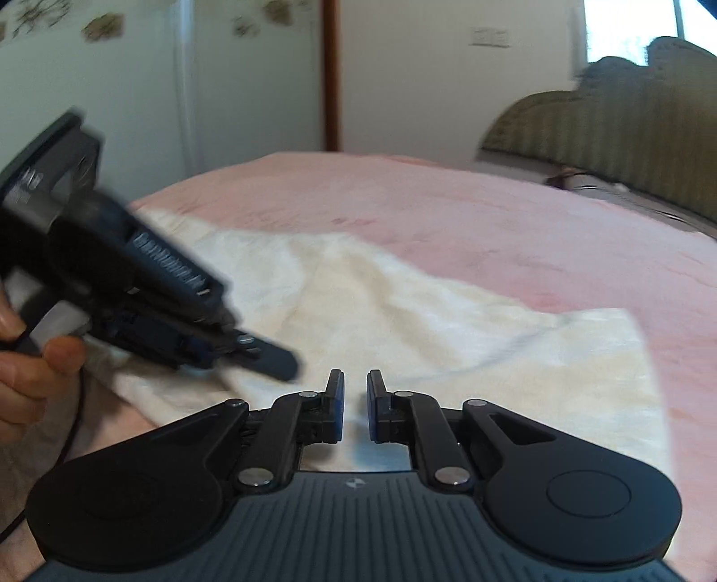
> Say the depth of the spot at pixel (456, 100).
around 124.9cm
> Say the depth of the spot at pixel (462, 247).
around 36.6cm
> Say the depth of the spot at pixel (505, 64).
around 105.2cm
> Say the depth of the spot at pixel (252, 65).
around 104.4cm
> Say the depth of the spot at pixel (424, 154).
around 146.7cm
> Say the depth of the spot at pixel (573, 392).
around 16.2cm
